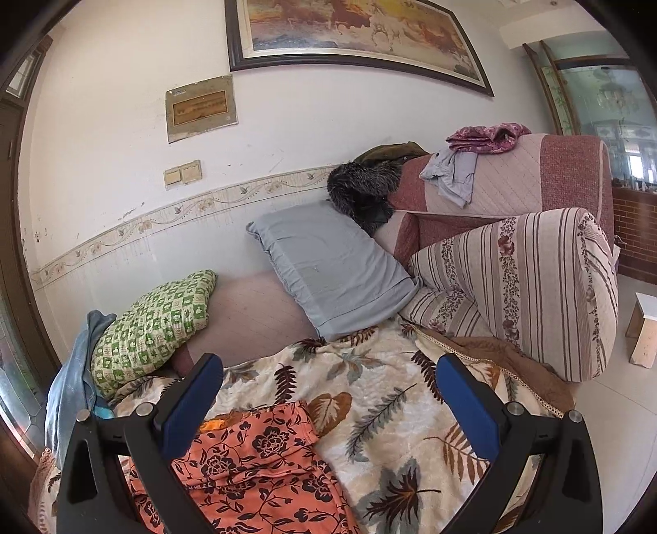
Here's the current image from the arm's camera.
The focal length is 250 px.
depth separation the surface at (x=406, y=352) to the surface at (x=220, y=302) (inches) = 6.8
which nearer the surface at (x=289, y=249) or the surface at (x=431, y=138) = surface at (x=289, y=249)
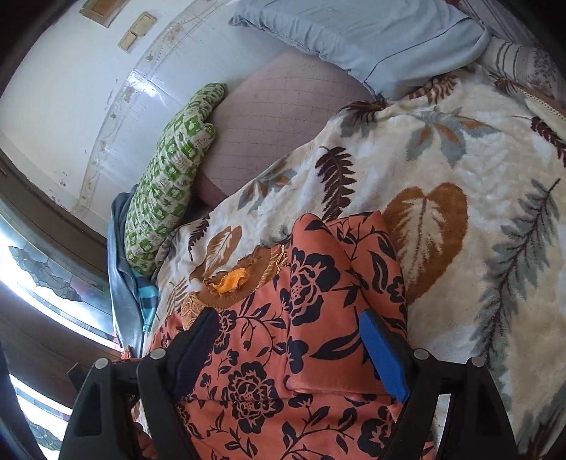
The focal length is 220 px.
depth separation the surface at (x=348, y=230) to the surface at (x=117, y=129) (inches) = 15.4
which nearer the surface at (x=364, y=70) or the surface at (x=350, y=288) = surface at (x=350, y=288)
